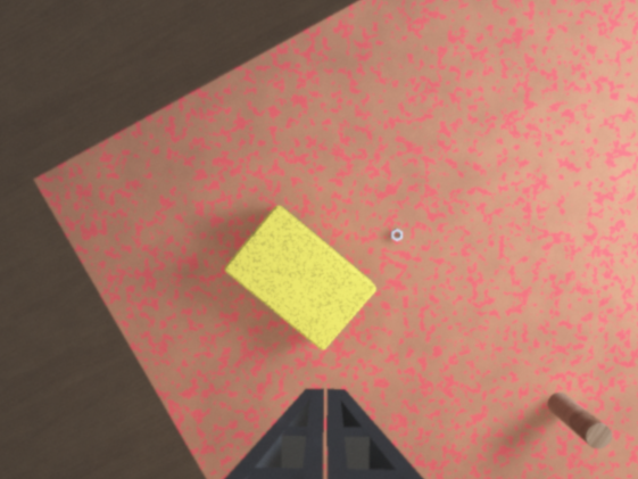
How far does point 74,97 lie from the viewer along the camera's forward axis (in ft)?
3.702

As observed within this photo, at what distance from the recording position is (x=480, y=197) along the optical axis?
0.351m

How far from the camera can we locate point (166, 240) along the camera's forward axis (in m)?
0.354

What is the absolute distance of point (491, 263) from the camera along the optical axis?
1.169ft

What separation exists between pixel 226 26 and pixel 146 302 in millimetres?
1009

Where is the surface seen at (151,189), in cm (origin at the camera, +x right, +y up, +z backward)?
(-15.0, 4.5, -35.0)

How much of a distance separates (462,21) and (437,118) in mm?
85

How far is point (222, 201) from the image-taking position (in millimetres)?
351

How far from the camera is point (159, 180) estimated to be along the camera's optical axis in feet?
1.145

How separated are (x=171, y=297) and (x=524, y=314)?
324 mm

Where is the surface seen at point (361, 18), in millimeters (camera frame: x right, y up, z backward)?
(36, 190, -337)

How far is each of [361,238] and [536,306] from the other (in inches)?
6.77

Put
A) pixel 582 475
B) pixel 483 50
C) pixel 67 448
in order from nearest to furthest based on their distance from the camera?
pixel 483 50, pixel 582 475, pixel 67 448

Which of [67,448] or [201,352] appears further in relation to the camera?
[67,448]

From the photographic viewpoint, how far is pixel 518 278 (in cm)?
35.8

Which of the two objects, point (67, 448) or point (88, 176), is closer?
point (88, 176)

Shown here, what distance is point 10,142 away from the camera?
3.737ft
